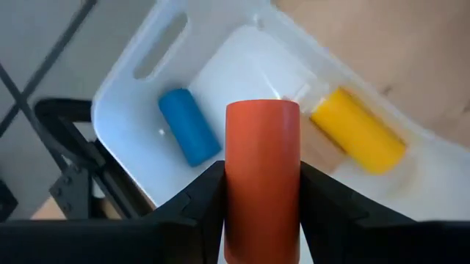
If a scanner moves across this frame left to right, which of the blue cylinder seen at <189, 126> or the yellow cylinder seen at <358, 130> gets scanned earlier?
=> the blue cylinder
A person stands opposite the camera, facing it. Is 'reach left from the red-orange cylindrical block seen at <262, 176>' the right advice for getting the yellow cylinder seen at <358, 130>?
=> yes
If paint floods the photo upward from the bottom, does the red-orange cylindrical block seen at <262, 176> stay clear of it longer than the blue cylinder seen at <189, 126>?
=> no
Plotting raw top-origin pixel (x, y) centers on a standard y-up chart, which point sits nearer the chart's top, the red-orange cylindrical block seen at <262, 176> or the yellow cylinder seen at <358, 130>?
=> the red-orange cylindrical block
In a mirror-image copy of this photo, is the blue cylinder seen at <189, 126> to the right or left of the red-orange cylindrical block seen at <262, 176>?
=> right
